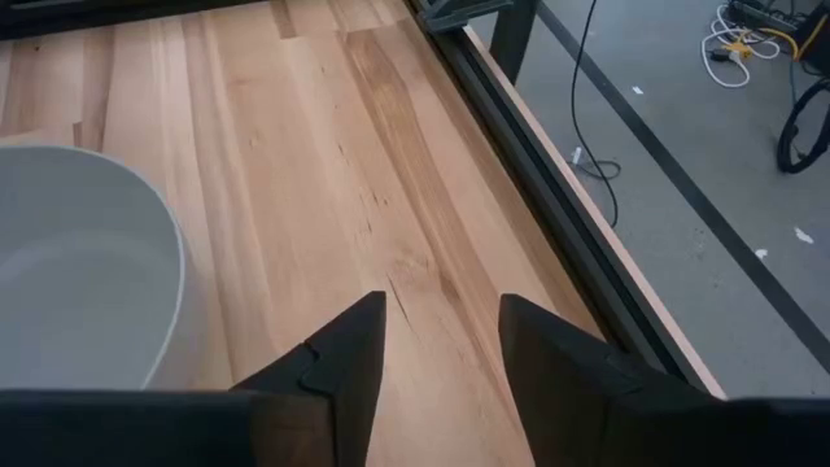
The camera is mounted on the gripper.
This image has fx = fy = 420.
**Forward gap along the gripper's axis between gripper tips and the pale grey bowl at (94,254)? Report lengths in centimetres.**
10.3 cm

**Where's the pale grey bowl at (94,254) relative to the claw, left or right?**
left

